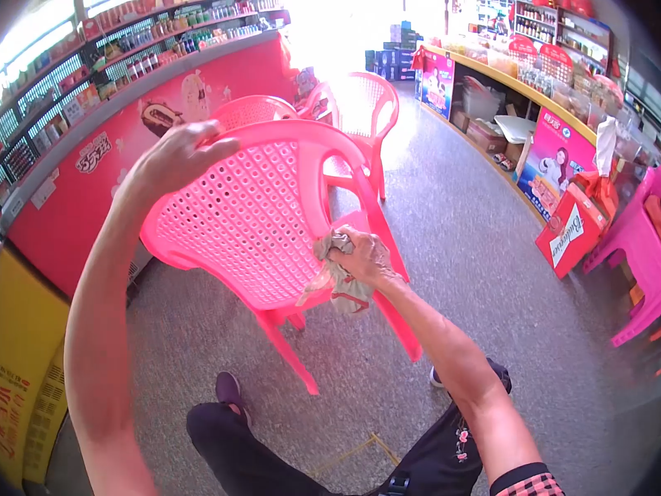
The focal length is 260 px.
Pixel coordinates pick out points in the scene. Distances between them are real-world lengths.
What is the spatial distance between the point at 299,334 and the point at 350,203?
762 mm

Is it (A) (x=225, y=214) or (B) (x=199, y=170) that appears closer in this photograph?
(B) (x=199, y=170)

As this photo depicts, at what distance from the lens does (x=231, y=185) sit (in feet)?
1.031

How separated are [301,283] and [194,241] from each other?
0.672 feet

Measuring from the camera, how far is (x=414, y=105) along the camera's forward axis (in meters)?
2.392

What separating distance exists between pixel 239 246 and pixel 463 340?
0.351 meters

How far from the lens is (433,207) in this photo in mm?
1274

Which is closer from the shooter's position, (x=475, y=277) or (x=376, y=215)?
(x=376, y=215)

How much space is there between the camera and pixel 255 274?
433 mm

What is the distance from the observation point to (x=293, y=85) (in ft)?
4.789

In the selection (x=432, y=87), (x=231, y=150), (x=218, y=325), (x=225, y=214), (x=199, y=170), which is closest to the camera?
(x=199, y=170)

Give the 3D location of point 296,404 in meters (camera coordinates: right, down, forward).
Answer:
(-0.113, 0.535, 0.745)

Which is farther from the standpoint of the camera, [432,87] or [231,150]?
[432,87]

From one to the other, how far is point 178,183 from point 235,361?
0.848 metres

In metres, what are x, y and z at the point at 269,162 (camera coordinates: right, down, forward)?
(-0.080, -0.114, 0.317)

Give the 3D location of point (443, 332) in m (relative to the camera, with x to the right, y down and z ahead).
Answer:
(0.151, 0.110, 0.301)

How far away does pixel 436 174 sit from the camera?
1454 mm

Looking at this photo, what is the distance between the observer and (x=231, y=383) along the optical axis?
0.734m

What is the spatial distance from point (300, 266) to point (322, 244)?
56 millimetres

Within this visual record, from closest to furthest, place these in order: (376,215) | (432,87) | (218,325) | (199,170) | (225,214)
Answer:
(199,170) → (225,214) → (376,215) → (218,325) → (432,87)

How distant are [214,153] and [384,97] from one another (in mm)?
980

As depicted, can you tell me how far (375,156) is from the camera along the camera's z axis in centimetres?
88.2

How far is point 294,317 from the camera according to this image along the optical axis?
35.44 inches
